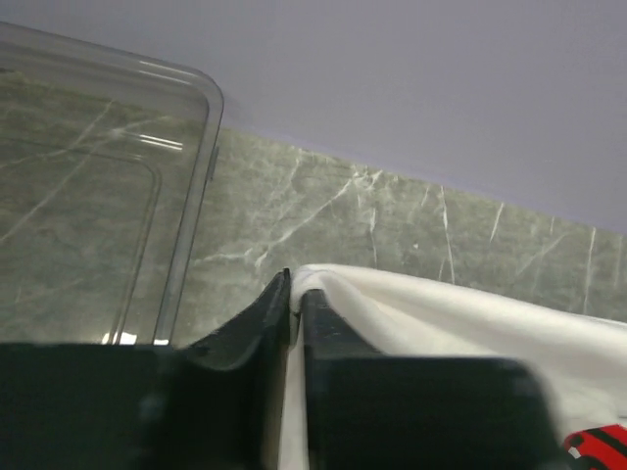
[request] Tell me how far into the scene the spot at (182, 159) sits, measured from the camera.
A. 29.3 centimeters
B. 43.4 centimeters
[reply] B
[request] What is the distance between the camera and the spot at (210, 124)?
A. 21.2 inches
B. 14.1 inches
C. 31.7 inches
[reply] B
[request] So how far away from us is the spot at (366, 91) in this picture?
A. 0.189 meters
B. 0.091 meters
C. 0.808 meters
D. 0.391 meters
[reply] D
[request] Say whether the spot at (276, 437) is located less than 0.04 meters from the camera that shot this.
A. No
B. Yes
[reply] A
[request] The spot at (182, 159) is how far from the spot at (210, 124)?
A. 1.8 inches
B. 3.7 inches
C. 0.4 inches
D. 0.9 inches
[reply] B
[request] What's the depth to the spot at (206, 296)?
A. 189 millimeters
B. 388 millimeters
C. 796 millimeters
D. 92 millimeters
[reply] B
